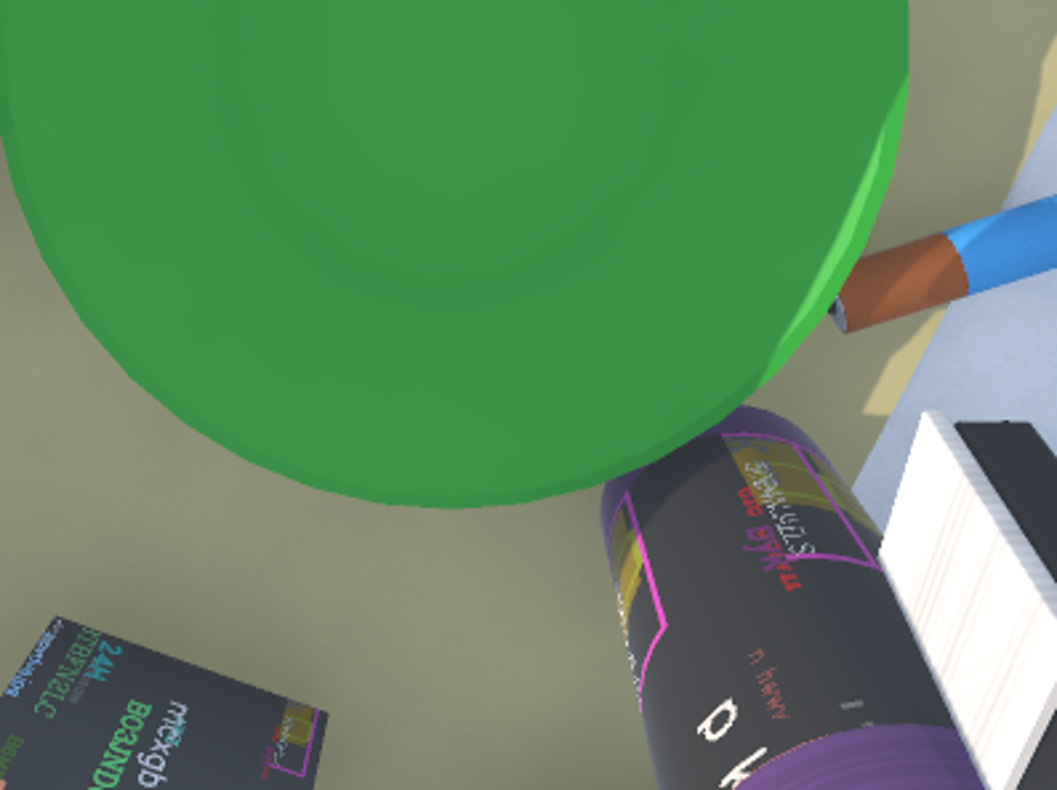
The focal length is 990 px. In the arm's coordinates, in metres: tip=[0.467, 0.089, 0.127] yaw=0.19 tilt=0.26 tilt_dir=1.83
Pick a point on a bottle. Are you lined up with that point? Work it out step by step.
Bottle: pixel (794, 690)
Spot straight below the gripper: (424, 210)
Error right in the picture ≈ 0.056 m
Error up in the picture ≈ -0.048 m
Picture right, in the arm's axes = (cos(yaw), sin(yaw)) = (cos(0.19), sin(0.19)) = (0.982, 0.189)
Picture up, in the arm's axes = (-sin(yaw), cos(yaw)) = (-0.189, 0.982)
Move = error right × picture right + error up × picture up = 0.056 × (0.982, 0.189) + (-0.048) × (-0.189, 0.982) = (0.064, -0.037) m
Target = tip + move = (0.467, 0.089) + (0.064, -0.037) = (0.531, 0.052) m
Length of the move = √(0.064² + (-0.037)²) = 0.074 m
Lined up (within 0.02 m)? 0.074 ≥ 0.02, so no
